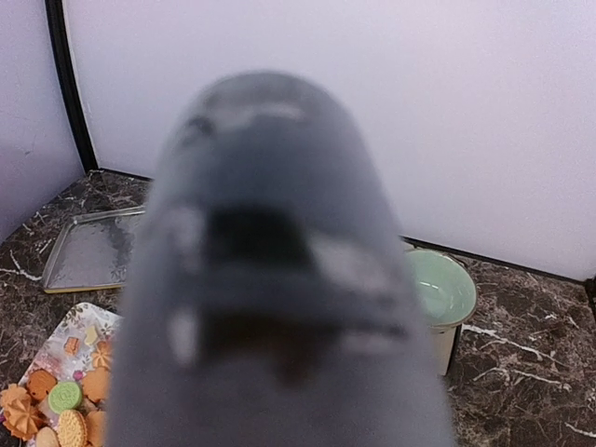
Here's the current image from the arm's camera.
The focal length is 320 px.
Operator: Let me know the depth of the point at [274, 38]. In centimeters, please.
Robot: 41.4 centimeters
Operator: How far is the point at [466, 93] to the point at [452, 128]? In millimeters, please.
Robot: 57 millimeters
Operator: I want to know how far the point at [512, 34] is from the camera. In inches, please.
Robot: 11.6 inches
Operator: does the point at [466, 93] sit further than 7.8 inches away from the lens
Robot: yes
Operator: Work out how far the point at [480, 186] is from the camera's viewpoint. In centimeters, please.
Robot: 43.4 centimeters
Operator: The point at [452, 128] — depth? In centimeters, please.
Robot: 40.4 centimeters
